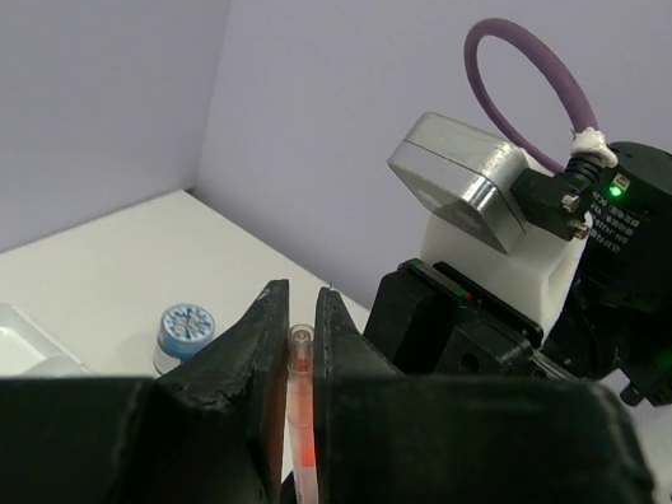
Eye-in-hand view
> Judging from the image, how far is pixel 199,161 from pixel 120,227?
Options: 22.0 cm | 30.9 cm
22.0 cm
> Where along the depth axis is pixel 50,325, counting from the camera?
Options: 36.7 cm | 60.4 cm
60.4 cm
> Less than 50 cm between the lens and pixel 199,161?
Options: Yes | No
No
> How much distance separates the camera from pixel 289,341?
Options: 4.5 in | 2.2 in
4.5 in
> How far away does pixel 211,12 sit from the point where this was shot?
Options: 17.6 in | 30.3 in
30.3 in
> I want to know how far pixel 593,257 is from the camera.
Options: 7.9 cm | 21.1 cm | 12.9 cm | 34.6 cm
21.1 cm
